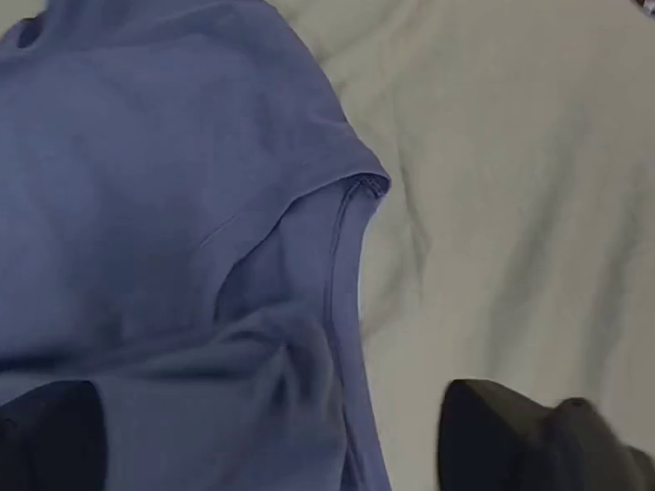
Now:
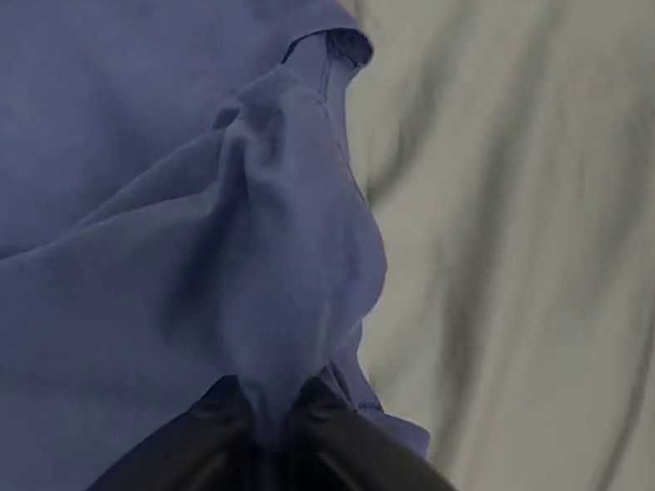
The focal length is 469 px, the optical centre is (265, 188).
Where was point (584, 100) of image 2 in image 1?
[648, 345]
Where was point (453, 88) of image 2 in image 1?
[519, 346]
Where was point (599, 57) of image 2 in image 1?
out of view
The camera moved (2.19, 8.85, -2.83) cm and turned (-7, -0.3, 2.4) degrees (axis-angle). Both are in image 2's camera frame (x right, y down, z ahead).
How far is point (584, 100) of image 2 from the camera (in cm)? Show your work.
Same point in image 1: (648, 345)
Lens distortion: too large to triangulate
Estimated depth ≈ 19.6 cm
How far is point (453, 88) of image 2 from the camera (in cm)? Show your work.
Same point in image 1: (519, 346)
Lens distortion: too large to triangulate
Estimated depth ≈ 20.8 cm
